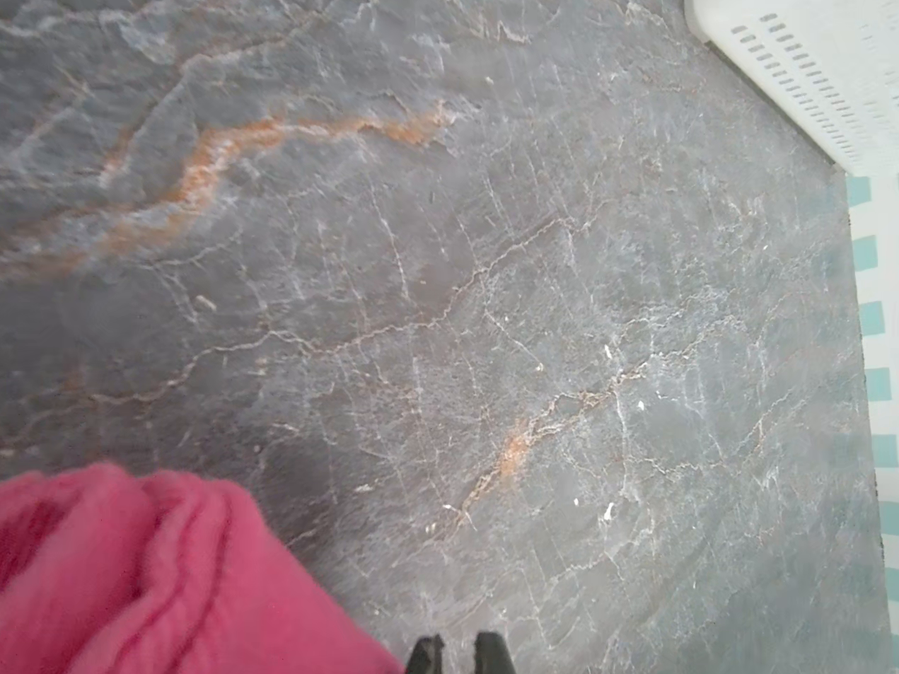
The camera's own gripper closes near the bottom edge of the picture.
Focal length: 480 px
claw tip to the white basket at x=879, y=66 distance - 35.9 centimetres
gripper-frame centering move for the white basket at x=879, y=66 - 23.2 centimetres right, 12.2 centimetres up
